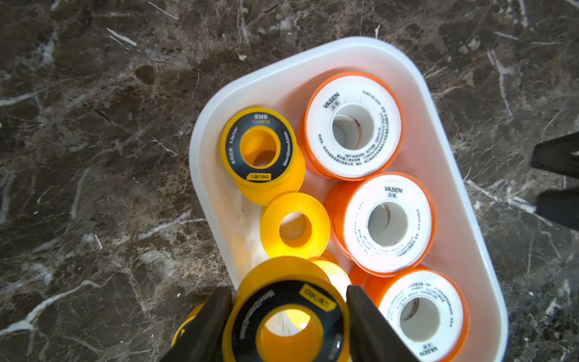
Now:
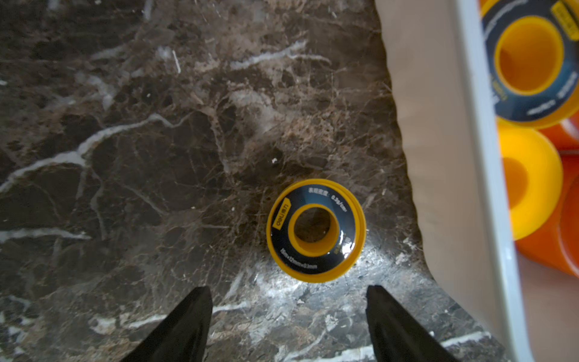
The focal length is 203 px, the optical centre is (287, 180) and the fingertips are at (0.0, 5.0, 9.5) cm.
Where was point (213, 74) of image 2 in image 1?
[126, 244]
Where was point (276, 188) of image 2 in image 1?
[182, 314]
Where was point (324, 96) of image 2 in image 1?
[208, 244]
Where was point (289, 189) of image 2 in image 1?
[192, 312]
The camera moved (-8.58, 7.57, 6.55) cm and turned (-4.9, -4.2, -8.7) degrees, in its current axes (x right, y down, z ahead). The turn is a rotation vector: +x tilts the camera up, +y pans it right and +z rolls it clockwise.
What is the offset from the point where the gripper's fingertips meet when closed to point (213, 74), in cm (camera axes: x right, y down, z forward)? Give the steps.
Same point in image 1: (126, 244)
Lens distortion: small, but non-square pixels can throw off triangulation
Depth by eye ≈ 12.2 cm
Right of the camera ≈ -4.4 cm
Down from the camera ≈ -6.0 cm
Offset = (right, down, depth) - fingertips = (-4.4, -6.0, 12.2) - (0.0, 5.0, 9.5) = (-4.4, -11.0, 2.7) cm
Would closing now pinch that exact spot? no
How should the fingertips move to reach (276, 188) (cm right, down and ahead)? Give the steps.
Same point in image 1: (182, 314)
Lens distortion: small
With the camera's turn undone = (182, 314) rotated by (4.9, 4.2, 8.7) degrees = (188, 272)
Parallax in x = 188 - 276 = -88 px
Pixels from centre = 188 - 287 = -99 px
Depth = (focal length * move right - pixels from centre * move ahead) / parallax = (203 * (-8.58) - (-99) * 6.55) / (-88) = (-1741.74 - (-648.45)) / (-88) = -1093.29 / (-88) = 12.4 cm
Right of the camera = (x - centre x) * depth / focal length = (276 - 287) * 12.4 / 203 = -0.7 cm
Down from the camera = (y - centre y) * depth / focal length = (188 - 180) * 12.4 / 203 = 0.5 cm
Offset = (right, down, depth) - fingertips = (-0.7, 0.5, 12.4) - (0.0, 5.0, 9.5) = (-0.7, -4.5, 2.9) cm
Would closing now pinch that exact spot? no
